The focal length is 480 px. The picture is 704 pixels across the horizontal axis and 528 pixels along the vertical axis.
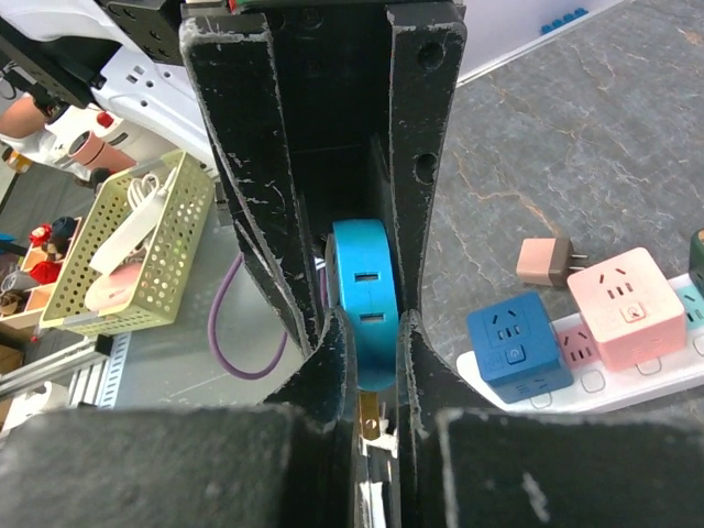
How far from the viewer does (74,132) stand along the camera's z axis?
116.2 cm

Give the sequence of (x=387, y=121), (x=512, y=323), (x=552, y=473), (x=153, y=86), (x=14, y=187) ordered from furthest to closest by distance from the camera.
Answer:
(x=14, y=187)
(x=153, y=86)
(x=512, y=323)
(x=387, y=121)
(x=552, y=473)

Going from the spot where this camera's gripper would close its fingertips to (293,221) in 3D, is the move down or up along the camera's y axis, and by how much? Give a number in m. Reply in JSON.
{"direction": "up", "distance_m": 0.030}

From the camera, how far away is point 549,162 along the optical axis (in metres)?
0.509

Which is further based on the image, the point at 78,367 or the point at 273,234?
the point at 78,367

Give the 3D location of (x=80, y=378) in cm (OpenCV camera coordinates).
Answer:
(-42.3, 18.1, 77.3)

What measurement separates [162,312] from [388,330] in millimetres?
639

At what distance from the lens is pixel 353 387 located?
8.7cm

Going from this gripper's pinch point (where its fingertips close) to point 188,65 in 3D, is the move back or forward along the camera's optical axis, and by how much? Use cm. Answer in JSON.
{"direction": "back", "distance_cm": 3.2}

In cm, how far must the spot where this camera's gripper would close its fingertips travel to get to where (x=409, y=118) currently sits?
6.1

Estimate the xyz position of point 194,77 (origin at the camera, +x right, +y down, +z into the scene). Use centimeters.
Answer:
(-3.8, -4.6, 11.9)

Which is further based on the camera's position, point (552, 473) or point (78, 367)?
point (78, 367)

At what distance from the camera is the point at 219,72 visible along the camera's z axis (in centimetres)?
11.9

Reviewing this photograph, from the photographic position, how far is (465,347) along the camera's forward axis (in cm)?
45.7

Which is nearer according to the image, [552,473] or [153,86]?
[552,473]

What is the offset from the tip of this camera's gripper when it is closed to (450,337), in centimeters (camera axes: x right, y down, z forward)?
(9.0, 5.6, 32.2)

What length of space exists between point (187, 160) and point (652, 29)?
66.9 cm

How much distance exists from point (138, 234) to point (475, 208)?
51.2 cm

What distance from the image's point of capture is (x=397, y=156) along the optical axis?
14.1 cm

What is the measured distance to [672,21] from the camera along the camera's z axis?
0.514 meters

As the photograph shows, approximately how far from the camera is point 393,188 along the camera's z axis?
5.68 inches

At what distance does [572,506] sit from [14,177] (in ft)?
16.845

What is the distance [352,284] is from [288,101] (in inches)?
2.28

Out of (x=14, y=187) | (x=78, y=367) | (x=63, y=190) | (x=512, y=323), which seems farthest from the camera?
(x=14, y=187)

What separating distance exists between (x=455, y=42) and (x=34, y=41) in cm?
40.5

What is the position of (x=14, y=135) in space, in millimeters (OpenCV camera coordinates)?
(-856, -327, 1269)

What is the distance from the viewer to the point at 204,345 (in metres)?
0.659
